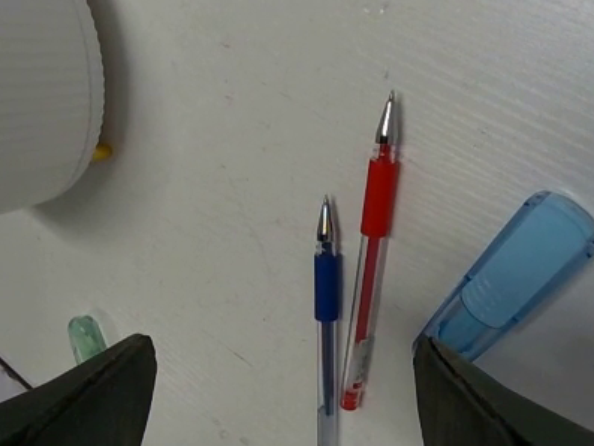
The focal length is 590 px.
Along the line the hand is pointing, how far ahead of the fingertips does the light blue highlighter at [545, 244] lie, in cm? About 4.8 cm.
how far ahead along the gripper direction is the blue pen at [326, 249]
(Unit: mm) About 85 mm.
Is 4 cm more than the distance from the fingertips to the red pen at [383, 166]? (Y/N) N.
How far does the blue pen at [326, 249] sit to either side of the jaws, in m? 0.013 m right.
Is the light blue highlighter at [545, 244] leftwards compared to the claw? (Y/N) N.
